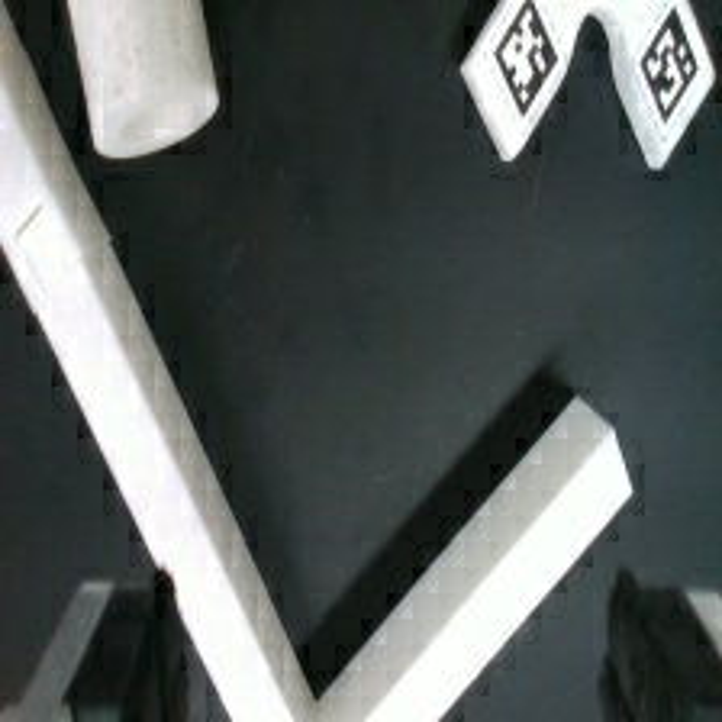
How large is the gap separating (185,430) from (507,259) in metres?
0.15

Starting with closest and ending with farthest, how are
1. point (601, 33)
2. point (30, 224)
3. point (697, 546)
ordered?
point (30, 224), point (601, 33), point (697, 546)

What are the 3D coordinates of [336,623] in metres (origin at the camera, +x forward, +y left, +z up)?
(0.246, 0.014, -0.073)

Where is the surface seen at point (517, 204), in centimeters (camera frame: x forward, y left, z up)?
(23.1, -6.8, 3.8)

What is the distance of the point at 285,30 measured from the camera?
21.0 centimetres

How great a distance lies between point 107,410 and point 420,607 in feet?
0.46

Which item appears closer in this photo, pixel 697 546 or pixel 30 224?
pixel 30 224

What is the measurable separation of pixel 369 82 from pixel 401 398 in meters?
0.08

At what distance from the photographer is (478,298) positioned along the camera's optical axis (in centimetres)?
23.4

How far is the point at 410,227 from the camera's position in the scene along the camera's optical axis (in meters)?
0.23

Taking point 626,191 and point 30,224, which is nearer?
point 30,224

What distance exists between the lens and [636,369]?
249 millimetres

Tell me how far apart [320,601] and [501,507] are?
0.09 metres

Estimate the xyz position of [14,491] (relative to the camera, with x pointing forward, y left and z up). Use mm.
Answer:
(219, 151, -33)

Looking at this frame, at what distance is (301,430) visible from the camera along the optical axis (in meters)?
0.23

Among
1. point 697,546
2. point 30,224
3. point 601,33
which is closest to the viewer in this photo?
point 30,224

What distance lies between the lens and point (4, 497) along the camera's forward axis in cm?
21.8

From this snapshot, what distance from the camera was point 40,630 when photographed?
22.7 cm

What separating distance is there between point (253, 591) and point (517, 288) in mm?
143

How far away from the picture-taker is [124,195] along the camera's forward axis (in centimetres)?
21.0

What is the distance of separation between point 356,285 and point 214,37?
82mm

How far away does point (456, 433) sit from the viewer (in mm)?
241

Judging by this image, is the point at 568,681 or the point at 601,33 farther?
the point at 568,681
